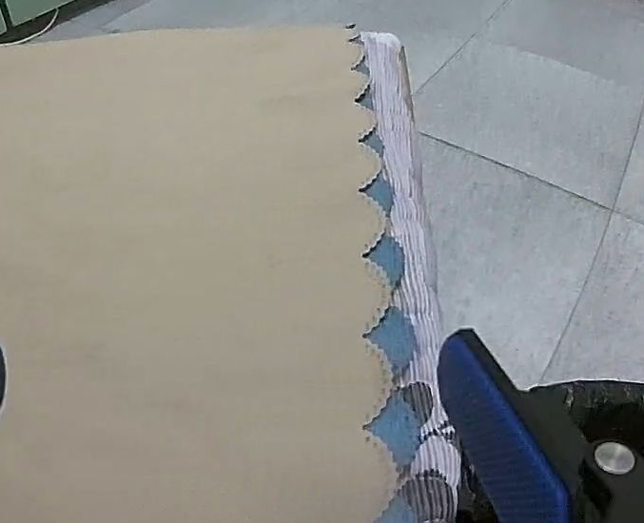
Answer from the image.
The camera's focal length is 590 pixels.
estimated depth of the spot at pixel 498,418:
97 mm.
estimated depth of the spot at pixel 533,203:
966 mm.
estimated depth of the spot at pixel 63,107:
322 mm.
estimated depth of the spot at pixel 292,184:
262 mm.
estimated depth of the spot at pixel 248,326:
213 mm.
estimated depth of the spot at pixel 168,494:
171 mm.
